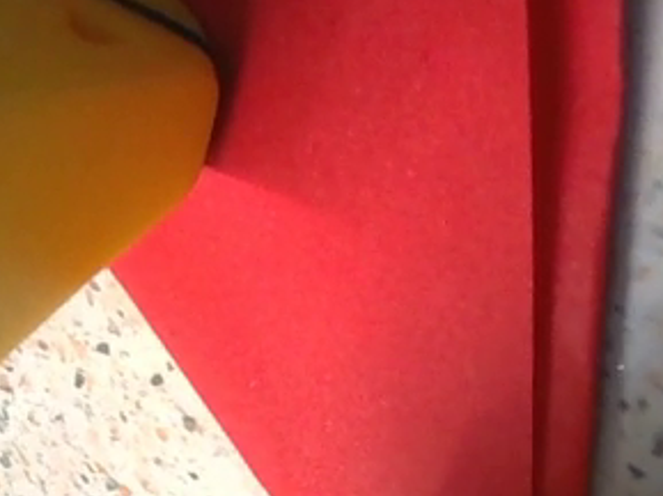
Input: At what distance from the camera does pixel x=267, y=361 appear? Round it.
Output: approx. 4 inches
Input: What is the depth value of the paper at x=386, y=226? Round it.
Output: approx. 3 inches
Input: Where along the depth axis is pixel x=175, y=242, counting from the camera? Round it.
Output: approx. 4 inches
